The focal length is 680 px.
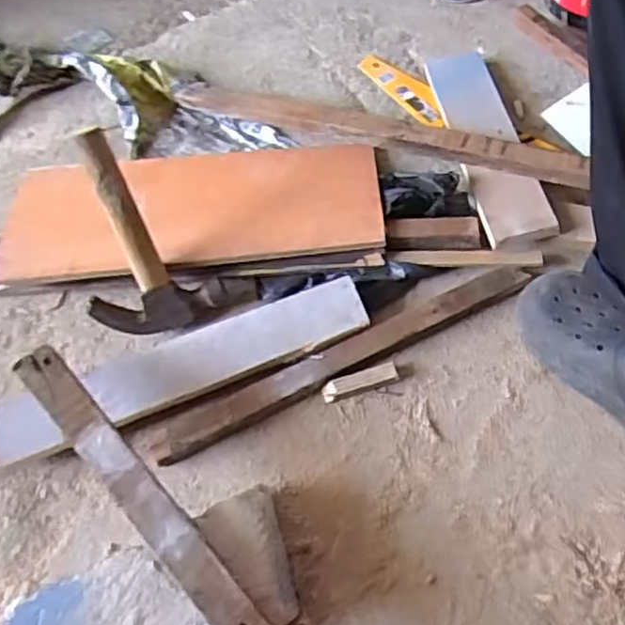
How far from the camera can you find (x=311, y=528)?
0.69 m

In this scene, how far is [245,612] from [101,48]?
80.0 centimetres

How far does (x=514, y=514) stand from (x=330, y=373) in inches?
9.13

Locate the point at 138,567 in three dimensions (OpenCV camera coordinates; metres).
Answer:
(-0.125, 0.201, 0.631)

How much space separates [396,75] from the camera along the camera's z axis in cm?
90.9

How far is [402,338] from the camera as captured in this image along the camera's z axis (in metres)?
0.73

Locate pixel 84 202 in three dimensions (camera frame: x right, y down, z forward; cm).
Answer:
(-23.2, -12.6, 83.5)

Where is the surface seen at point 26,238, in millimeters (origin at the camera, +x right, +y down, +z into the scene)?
(-280, -84, 819)

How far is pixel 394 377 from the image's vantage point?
2.390 ft

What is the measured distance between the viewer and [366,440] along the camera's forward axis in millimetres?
717

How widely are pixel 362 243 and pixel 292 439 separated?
215 mm

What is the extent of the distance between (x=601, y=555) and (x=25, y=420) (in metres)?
0.56

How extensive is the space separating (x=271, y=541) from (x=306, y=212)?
342 millimetres

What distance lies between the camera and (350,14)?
0.98 m

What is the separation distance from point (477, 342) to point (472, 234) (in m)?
0.12

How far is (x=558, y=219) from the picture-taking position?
0.73 metres

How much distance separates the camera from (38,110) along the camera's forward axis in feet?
3.17

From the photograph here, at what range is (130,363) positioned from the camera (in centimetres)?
76.3
